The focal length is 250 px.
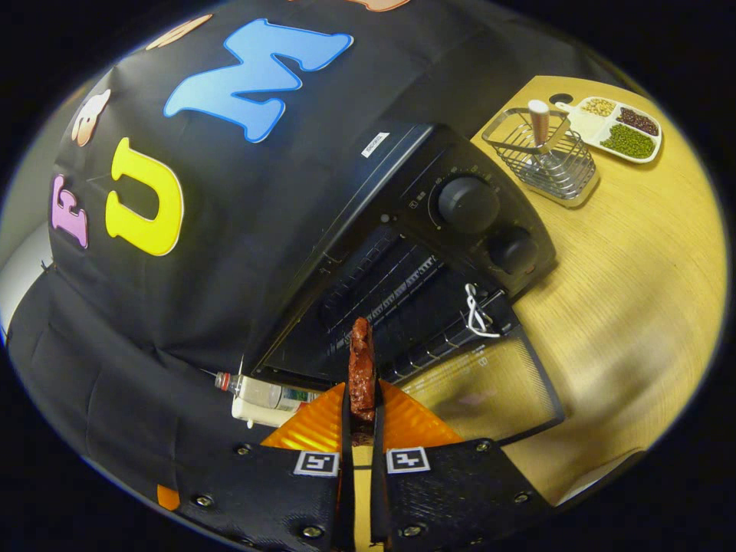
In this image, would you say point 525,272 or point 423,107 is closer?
point 525,272

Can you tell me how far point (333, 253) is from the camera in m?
0.150

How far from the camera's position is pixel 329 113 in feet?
1.145

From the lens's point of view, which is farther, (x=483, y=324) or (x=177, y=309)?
(x=177, y=309)

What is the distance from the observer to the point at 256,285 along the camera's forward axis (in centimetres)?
60.3

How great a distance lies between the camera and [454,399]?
0.738 ft

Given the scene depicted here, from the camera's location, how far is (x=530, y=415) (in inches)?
5.73

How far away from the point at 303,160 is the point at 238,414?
0.609 m

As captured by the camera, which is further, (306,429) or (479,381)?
(479,381)

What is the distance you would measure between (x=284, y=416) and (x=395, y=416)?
0.457 m

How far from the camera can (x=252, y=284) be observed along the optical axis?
1.969ft

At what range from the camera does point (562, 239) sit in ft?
0.639

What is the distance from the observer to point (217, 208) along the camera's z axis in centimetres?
44.6

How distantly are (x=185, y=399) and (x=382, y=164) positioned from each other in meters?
1.209

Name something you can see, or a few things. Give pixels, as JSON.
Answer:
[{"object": "open electric oven", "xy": [401, 253]}, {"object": "light wooden table", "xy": [630, 291]}]

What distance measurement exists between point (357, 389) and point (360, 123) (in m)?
0.458

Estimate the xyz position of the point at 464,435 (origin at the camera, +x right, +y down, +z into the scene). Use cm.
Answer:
(10.1, 18.2, 18.7)

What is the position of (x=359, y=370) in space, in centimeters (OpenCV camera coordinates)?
(-0.4, 5.4, 11.5)
